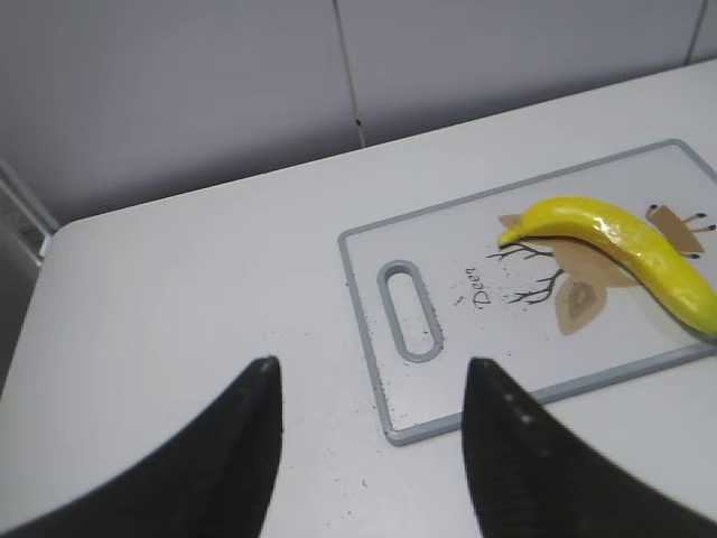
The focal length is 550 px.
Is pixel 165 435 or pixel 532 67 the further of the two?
pixel 532 67

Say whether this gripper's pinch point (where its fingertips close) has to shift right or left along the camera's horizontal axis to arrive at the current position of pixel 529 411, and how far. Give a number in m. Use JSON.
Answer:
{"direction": "right", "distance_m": 0.026}

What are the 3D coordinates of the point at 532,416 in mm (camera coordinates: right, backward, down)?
(28, -91, 27)

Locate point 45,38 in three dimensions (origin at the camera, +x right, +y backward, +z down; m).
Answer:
(-0.304, -0.533, -0.206)

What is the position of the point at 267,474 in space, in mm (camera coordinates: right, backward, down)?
(-18, -106, 43)

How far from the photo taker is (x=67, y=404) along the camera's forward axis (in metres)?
0.490

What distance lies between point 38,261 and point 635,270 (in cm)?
64.5

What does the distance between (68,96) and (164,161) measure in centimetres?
11.6

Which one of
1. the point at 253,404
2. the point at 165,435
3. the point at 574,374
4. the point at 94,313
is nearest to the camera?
the point at 253,404

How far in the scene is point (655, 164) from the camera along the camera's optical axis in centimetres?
54.5

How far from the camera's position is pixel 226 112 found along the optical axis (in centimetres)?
62.1

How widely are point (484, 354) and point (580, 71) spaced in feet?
1.325

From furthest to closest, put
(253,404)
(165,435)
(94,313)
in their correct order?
(94,313), (165,435), (253,404)

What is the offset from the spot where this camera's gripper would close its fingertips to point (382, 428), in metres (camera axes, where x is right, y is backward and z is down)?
(0.014, -0.299, 0.101)

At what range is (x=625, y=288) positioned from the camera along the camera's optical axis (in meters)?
0.460

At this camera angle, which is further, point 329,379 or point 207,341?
point 207,341

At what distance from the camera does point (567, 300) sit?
1.513ft

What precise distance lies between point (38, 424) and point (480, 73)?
572 mm

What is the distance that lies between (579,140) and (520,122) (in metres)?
0.070

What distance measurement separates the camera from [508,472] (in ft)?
0.292

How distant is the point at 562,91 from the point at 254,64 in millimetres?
370

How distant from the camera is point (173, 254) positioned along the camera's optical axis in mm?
589

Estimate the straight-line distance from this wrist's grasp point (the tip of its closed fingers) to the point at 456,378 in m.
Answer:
0.330

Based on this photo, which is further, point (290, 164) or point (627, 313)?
point (290, 164)

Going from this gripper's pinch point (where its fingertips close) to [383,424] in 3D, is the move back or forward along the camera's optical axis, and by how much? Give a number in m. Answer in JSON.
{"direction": "forward", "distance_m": 0.300}

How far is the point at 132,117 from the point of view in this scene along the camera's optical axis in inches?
23.82

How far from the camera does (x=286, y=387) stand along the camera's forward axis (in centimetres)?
46.3
